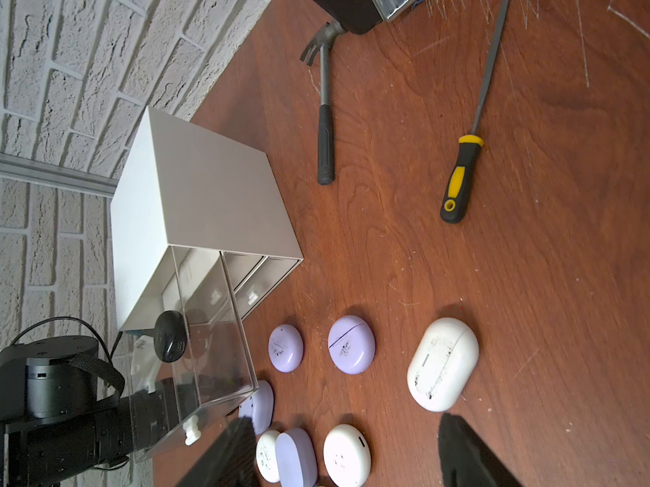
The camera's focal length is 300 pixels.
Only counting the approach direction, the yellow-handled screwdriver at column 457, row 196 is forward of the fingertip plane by 15.8 cm.
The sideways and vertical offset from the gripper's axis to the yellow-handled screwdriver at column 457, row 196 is 7.8 cm to the right and 3.0 cm up.
